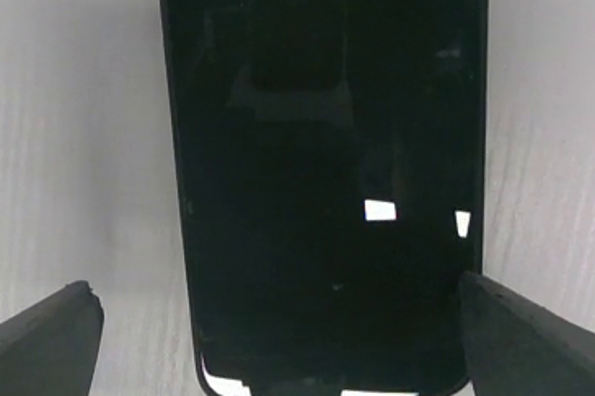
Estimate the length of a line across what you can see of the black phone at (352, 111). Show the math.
Physical size ≈ 7.3 cm
Edges: (173, 111), (483, 111)
Apparent size = 483 − 173 = 310 px
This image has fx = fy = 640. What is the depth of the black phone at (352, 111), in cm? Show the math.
Depth = focal length × physical size / apparent size = 640 × 7.3 / 310 = 15.1 cm
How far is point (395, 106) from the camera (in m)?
0.148
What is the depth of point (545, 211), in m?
0.159
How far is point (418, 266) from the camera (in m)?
0.158
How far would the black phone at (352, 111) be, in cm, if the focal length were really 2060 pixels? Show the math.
Depth = focal length × physical size / apparent size = 2060 × 7.3 / 310 = 48.5 cm
